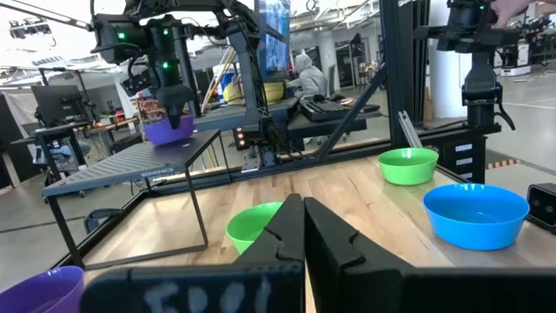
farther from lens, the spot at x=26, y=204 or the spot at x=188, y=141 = the spot at x=26, y=204
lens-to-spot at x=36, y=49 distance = 3960 millimeters
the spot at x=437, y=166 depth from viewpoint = 597 millimeters
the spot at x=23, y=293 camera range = 384 millimeters
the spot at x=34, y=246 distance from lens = 2624 millimeters
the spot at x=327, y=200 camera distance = 551 millimeters
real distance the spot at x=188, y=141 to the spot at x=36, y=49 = 4909 millimeters
